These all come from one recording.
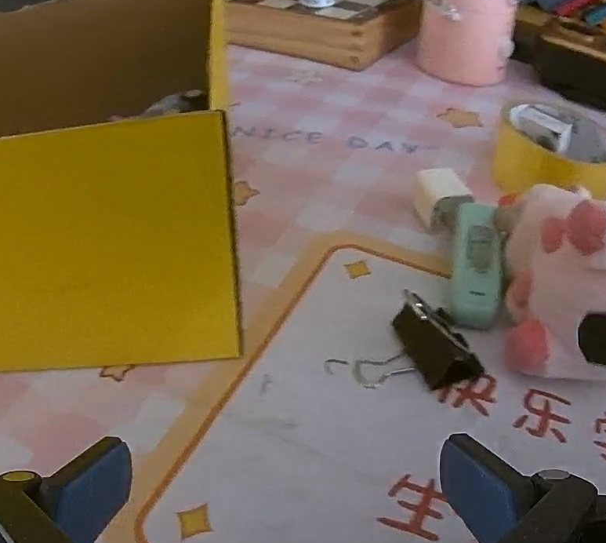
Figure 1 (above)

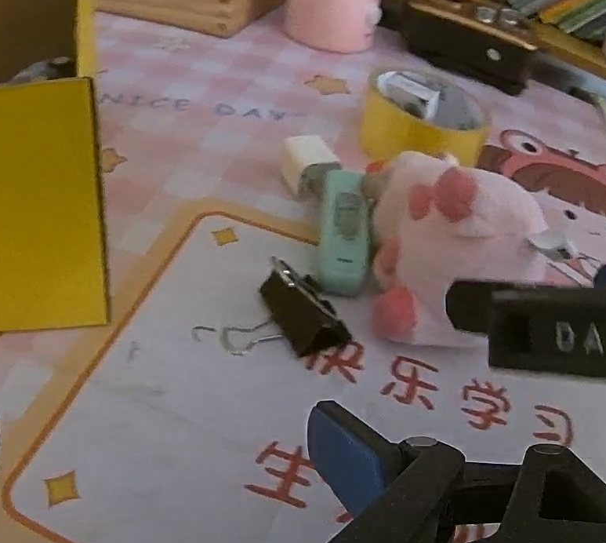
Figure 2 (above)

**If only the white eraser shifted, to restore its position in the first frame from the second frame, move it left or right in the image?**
Right.

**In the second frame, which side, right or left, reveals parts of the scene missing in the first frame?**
Right.

